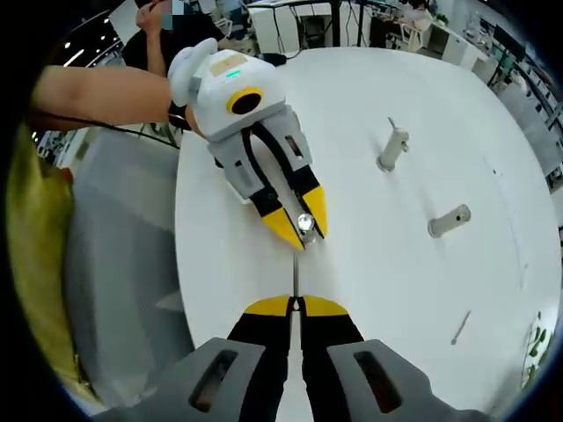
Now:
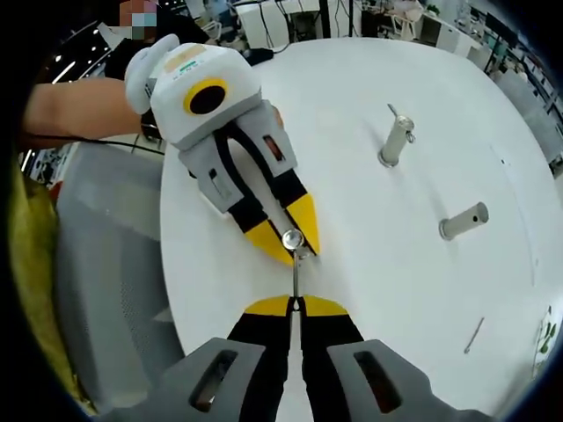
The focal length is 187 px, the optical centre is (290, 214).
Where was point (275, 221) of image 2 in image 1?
[288, 208]
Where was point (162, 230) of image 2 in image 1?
[177, 217]
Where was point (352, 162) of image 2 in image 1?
[354, 165]
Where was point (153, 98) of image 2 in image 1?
[201, 96]
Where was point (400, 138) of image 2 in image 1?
[396, 147]
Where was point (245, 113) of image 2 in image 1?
[272, 116]
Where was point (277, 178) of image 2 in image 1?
[296, 171]
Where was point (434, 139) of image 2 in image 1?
[429, 148]
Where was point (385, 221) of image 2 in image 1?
[380, 217]
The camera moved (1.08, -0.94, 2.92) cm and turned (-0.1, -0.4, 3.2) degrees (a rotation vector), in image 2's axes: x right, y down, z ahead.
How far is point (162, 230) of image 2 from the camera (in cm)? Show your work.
Same point in image 1: (177, 217)
Lens distortion: too large to triangulate
Depth by eye: about 20.4 cm
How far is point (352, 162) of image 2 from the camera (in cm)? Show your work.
Same point in image 1: (354, 165)
Lens distortion: small
Without the rotation = (354, 165) rotated by (0.1, 0.4, -3.2) degrees = (353, 161)
Shift in x = 353 - 352 = 1 px, too small to triangulate
Depth by eye: about 19.3 cm
